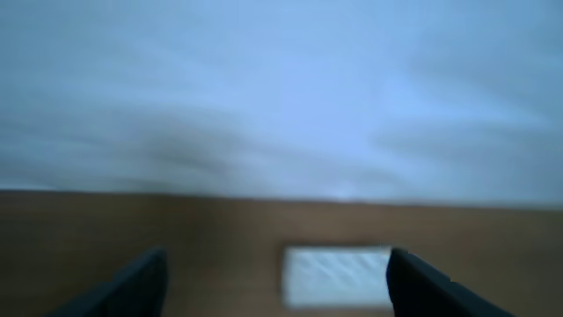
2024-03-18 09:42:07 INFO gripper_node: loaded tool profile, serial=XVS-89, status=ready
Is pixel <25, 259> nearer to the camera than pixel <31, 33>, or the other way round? pixel <31, 33>
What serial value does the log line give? XVS-89
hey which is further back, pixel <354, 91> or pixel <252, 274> pixel <252, 274>
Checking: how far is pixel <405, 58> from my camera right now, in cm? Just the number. 35.5
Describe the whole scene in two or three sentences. The photo is very blurry and shows a brown surface across the lower part with a large, pale bluish-white area above it. A small whitish rectangular object sits on the brown part near the bottom. Two dark gripper fingers poke in from the bottom edge.
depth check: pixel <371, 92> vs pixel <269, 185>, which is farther pixel <269, 185>
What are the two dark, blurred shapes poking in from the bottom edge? They look like the fingers of the gripper.
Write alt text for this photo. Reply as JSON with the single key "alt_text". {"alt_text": "Blurry wrist-camera view of a small pale rectangle on a brown surface, with dark gripper tips at the bottom and a bluish-white area above."}
